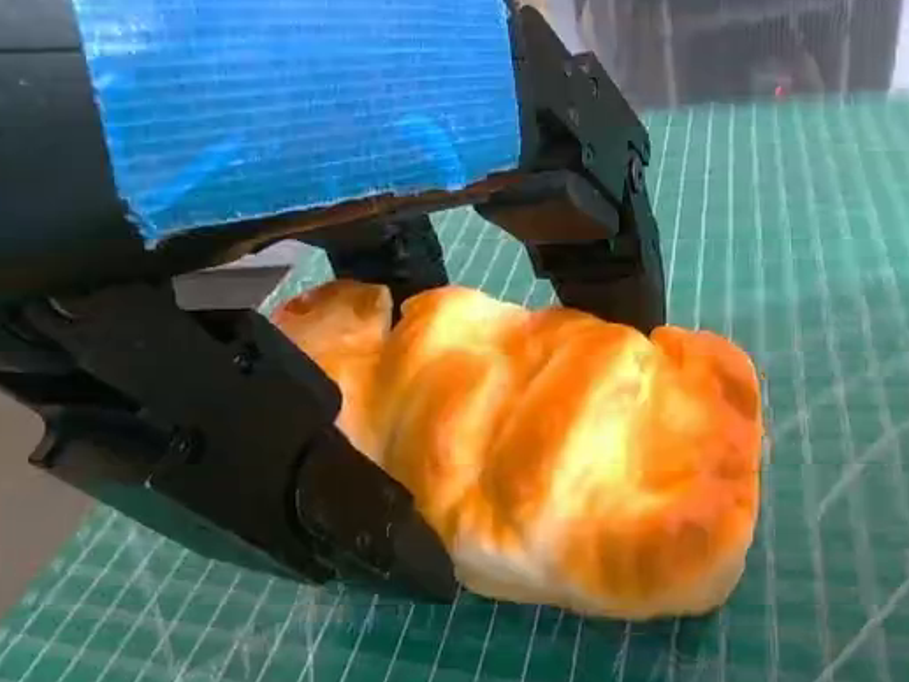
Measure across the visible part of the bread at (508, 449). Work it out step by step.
Actual size ≈ 5.6 cm
Opposite edges: (482, 594), (534, 310)
Apparent size = √((534 − 482)² + (594 − 310)²) = 289 px
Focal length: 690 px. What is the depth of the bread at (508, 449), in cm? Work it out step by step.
Distance from the camera = focal length × actual size / apparent size = 690 × 5.6 / 289 = 13.4 cm
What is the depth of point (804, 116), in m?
0.31
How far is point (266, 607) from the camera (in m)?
0.16
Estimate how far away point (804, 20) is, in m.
1.04
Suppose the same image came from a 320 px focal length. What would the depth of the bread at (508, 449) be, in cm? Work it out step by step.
Distance from the camera = focal length × actual size / apparent size = 320 × 5.6 / 289 = 6.2 cm
